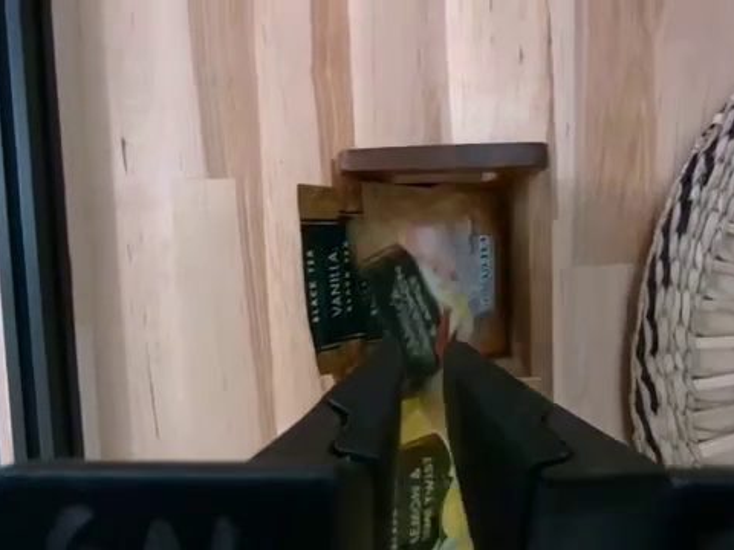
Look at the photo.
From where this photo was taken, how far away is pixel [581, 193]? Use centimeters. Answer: Approximately 21.6 centimeters
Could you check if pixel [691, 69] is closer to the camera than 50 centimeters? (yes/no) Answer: Yes
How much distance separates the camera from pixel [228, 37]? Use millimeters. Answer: Approximately 229 millimeters
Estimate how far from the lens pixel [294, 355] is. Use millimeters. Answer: Approximately 232 millimeters
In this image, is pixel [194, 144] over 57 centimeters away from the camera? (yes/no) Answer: No
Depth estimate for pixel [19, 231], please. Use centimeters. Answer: Approximately 22.9 centimeters
